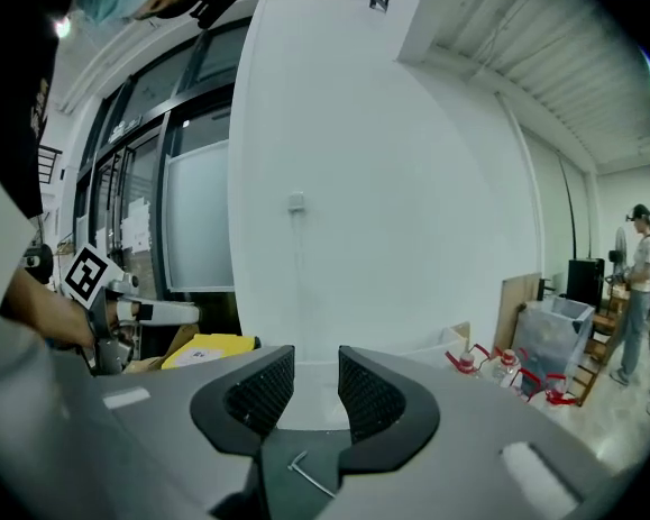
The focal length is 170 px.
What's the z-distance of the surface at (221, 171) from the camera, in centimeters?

110 centimeters

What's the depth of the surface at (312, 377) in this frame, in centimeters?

68 centimeters

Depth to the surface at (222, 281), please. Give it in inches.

46 inches

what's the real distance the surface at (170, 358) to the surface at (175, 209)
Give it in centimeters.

123 centimeters

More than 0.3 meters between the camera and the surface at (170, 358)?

Yes

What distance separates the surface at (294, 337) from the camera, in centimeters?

87 centimeters

